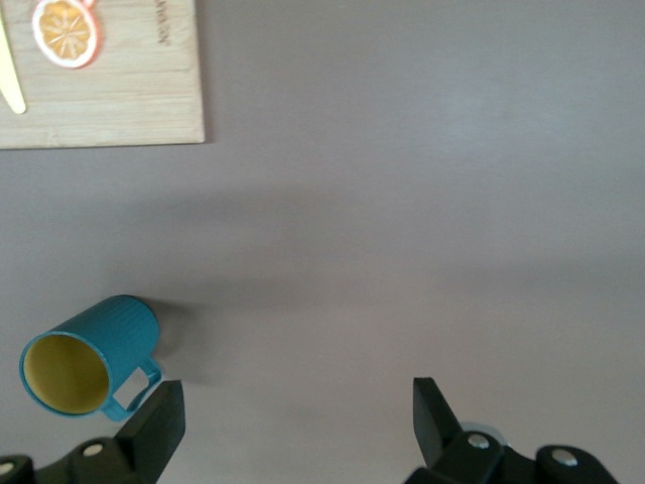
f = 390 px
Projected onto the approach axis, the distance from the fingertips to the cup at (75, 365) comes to 20 cm.
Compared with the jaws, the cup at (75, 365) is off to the left.
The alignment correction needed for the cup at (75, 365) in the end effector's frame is 23 cm left and 8 cm down.
